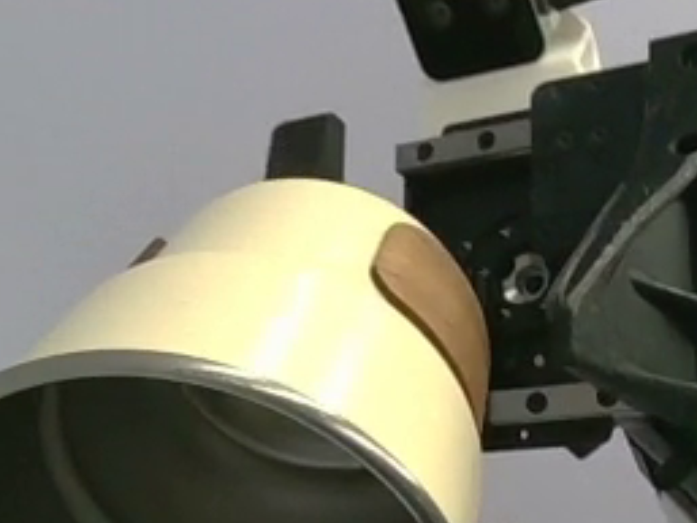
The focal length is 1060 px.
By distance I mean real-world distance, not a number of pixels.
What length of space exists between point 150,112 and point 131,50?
0.052 metres

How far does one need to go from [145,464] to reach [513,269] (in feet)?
0.463

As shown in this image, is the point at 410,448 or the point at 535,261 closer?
the point at 410,448

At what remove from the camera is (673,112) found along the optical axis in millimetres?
253

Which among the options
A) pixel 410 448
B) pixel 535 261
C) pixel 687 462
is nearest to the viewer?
pixel 410 448

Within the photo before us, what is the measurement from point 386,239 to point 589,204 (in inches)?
4.73

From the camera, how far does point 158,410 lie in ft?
0.646

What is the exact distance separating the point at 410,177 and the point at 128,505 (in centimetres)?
15.8

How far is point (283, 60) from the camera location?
2.869ft

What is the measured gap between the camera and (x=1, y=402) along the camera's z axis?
16.7 centimetres

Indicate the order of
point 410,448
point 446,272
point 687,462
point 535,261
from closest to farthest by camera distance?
point 410,448, point 446,272, point 535,261, point 687,462

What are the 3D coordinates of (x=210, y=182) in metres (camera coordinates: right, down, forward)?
(-0.107, -0.061, 0.883)

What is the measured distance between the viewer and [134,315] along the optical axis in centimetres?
14.1

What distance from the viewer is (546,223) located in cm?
28.8

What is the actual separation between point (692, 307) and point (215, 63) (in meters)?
0.700

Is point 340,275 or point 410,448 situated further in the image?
point 340,275

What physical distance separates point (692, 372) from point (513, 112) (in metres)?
0.112

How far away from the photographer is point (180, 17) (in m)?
0.896

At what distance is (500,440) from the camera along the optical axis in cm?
28.7

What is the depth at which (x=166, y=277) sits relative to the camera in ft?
0.496

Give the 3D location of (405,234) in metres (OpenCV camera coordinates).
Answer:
(0.010, -0.004, 0.184)

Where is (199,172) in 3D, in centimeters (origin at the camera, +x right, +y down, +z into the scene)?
(-11.5, -6.9, 88.6)

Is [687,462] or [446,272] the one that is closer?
[446,272]
